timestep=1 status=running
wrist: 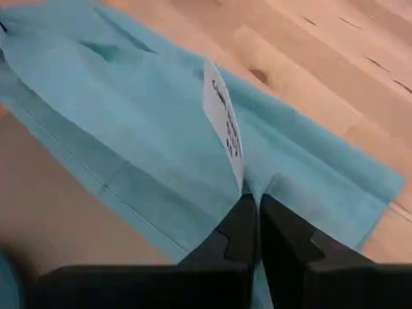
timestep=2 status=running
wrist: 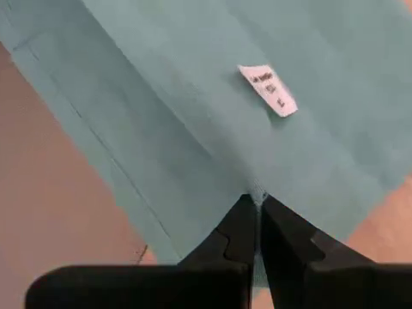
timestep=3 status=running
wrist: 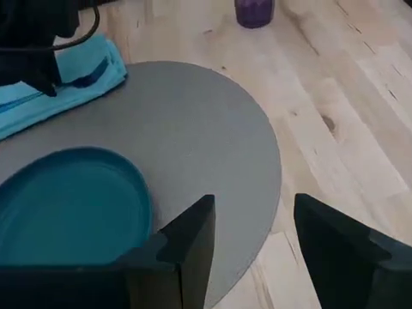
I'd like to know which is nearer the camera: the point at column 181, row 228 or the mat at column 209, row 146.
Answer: point at column 181, row 228
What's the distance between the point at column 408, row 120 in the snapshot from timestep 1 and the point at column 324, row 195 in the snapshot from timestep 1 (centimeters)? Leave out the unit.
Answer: 11.5
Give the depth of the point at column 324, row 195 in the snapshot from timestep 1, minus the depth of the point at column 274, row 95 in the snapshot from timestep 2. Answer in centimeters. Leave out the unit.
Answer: 6.8
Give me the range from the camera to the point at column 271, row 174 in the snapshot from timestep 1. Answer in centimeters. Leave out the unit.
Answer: 25.9
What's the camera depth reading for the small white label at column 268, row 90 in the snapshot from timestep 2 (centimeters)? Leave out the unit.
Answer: 17.6
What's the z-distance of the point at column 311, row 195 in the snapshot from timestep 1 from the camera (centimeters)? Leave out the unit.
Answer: 24.6
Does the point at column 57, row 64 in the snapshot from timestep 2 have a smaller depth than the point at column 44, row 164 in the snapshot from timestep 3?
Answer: yep
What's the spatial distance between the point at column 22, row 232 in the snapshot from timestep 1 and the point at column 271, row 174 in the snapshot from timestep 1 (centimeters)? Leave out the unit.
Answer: 25.0
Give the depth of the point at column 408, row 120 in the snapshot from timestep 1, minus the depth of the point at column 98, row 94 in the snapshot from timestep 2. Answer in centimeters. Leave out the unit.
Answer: 6.7
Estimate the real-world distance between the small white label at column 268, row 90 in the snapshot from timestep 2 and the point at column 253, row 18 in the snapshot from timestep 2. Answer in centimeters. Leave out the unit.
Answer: 5.1
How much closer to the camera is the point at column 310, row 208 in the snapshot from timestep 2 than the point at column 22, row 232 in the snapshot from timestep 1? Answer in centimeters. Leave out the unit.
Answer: 11.9
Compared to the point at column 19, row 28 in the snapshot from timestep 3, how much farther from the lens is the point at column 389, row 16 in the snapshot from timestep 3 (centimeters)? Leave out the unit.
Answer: 8.1
